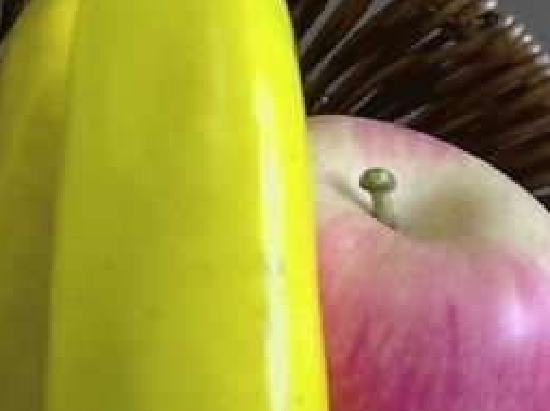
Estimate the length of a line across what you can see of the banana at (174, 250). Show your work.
Real size ≈ 3.7 cm
Opposite edges: (56, 255), (315, 246)
Size in pixels = √((315 − 56)² + (255 − 246)²) = 259 px
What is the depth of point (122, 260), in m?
0.14
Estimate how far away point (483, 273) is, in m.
0.17
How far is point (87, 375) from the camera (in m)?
0.14
